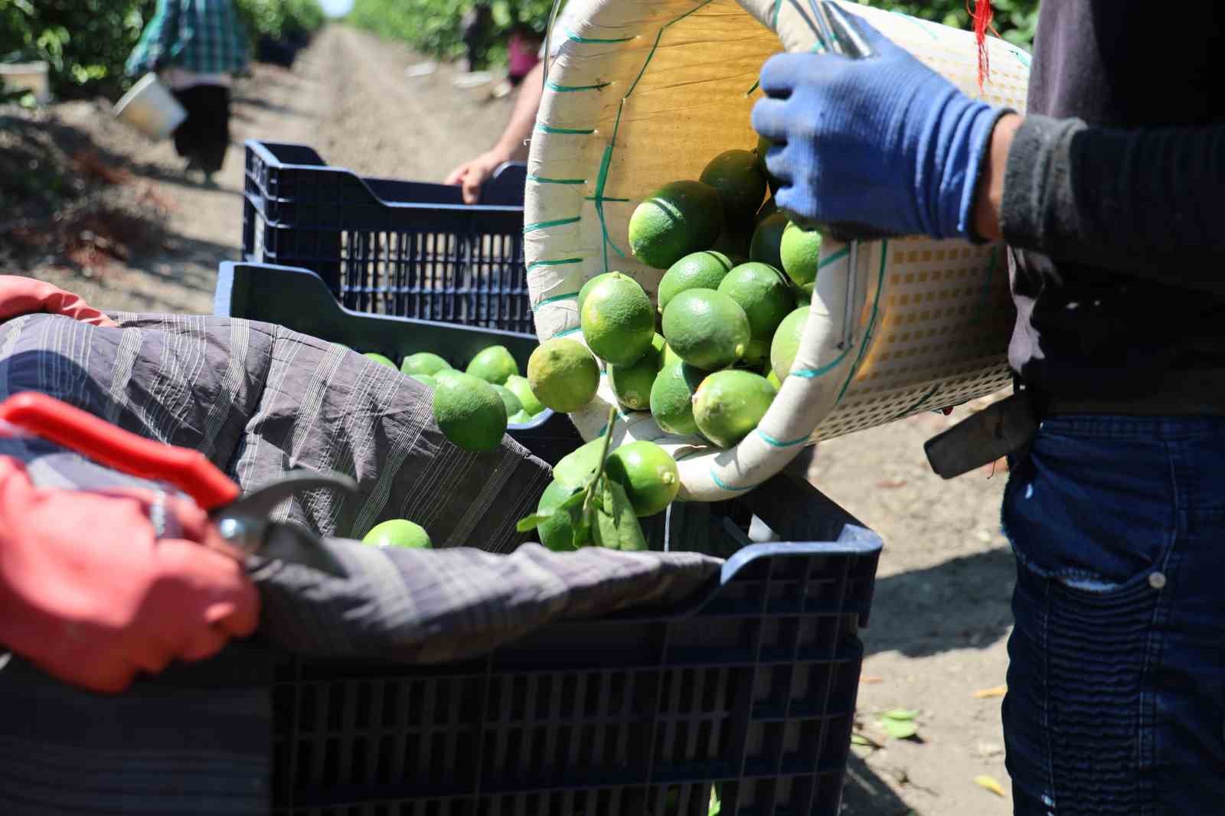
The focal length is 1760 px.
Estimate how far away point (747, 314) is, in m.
1.226
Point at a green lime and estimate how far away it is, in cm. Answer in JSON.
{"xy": [675, 223], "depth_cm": 129.4}
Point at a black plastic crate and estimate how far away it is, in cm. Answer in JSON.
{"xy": [379, 336], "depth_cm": 157.9}
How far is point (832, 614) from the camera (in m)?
1.068
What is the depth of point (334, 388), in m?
1.273
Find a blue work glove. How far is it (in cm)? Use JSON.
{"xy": [873, 140], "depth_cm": 102.0}
